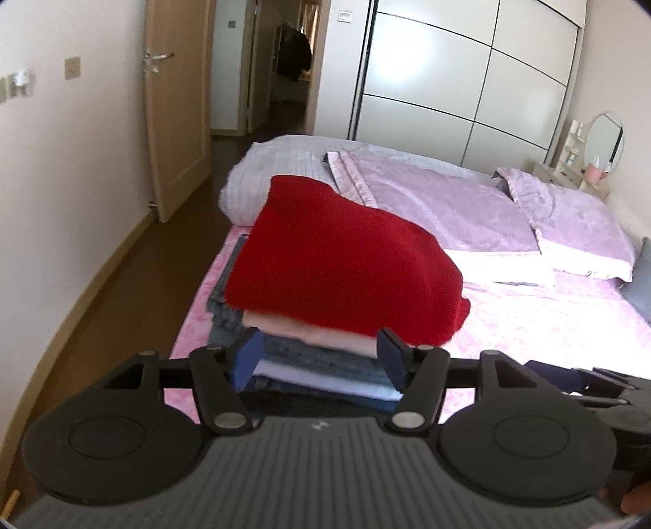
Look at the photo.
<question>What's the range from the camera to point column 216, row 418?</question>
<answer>~60 mm</answer>
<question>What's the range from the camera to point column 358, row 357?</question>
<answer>~332 mm</answer>
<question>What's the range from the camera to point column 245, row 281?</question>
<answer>~281 mm</answer>
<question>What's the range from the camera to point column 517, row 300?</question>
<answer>~741 mm</answer>
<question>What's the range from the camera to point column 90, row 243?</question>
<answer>~1078 mm</answer>
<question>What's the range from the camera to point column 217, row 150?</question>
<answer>~2546 mm</answer>
